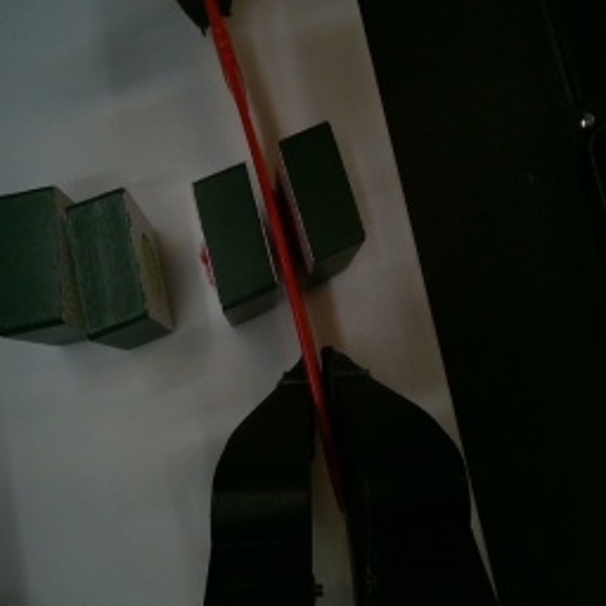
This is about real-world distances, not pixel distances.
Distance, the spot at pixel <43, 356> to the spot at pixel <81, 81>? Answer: 0.099 metres
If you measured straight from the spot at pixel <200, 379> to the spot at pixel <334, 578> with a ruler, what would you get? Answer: 0.086 metres
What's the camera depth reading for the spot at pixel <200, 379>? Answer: 0.163 metres
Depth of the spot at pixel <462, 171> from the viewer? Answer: 0.182 metres
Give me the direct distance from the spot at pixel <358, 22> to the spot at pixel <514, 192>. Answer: 0.103 metres
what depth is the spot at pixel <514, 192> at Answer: 0.183 metres
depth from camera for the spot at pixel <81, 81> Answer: 0.174 metres
